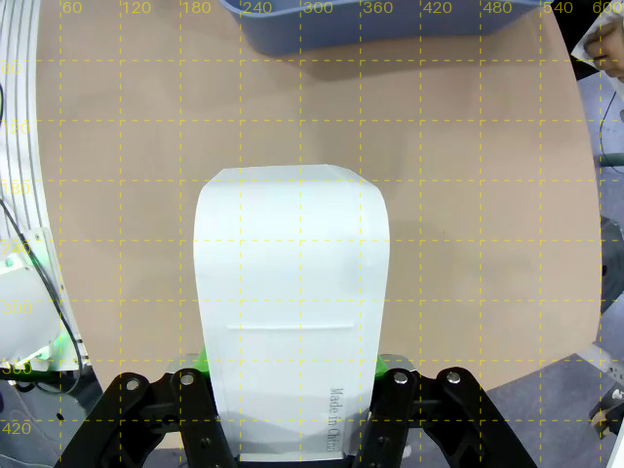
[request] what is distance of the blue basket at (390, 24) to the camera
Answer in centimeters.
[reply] 23.9 cm.
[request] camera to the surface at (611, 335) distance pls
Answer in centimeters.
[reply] 112.7 cm.
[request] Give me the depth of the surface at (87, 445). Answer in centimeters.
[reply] 6.6 cm.
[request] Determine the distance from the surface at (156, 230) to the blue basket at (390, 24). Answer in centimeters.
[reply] 26.8 cm.
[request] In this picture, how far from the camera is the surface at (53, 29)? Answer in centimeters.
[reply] 27.1 cm.
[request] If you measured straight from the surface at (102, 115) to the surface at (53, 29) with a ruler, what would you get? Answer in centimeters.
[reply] 15.3 cm.
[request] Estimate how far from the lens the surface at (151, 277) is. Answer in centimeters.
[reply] 30.8 cm.
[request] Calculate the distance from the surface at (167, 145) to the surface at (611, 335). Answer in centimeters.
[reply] 176.1 cm.
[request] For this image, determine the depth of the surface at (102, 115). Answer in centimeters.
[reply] 28.8 cm.
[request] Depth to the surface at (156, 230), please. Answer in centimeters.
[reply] 30.3 cm.
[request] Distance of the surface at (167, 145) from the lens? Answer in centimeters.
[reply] 29.3 cm.
